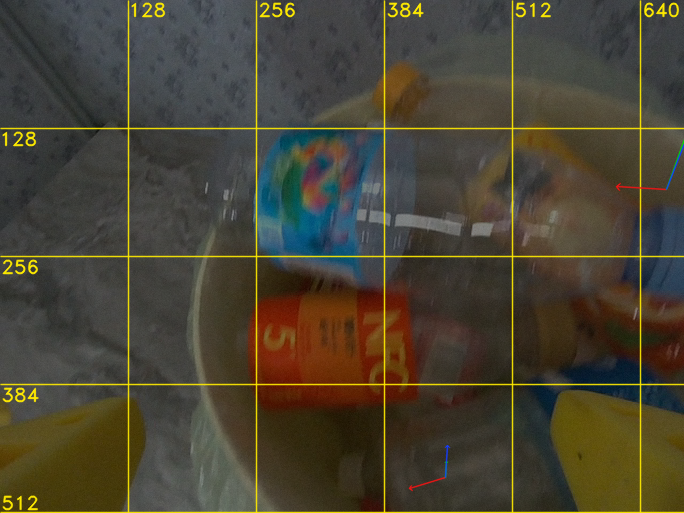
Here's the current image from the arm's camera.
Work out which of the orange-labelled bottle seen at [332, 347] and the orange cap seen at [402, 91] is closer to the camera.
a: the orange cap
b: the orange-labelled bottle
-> b
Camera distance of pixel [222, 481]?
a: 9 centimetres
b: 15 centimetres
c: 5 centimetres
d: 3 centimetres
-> b
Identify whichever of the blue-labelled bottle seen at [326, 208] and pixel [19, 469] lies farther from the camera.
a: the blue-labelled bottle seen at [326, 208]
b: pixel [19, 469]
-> a
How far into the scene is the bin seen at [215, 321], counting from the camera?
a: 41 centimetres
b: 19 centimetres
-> b
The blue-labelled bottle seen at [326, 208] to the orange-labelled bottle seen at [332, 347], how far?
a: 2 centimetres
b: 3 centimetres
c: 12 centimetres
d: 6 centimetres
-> d
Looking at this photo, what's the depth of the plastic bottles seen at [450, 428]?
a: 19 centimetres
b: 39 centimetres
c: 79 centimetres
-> a
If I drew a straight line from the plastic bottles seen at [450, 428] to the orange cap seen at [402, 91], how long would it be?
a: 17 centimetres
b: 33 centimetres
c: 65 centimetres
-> a
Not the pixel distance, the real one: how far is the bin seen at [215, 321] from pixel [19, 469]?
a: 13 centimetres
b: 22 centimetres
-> a
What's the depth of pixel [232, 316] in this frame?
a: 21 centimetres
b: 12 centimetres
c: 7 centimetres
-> a
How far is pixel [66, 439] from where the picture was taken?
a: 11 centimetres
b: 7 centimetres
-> b
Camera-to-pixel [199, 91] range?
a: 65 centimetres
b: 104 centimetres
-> a
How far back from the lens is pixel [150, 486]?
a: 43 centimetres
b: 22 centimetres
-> a
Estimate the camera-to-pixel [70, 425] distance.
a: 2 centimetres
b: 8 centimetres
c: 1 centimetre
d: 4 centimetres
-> b
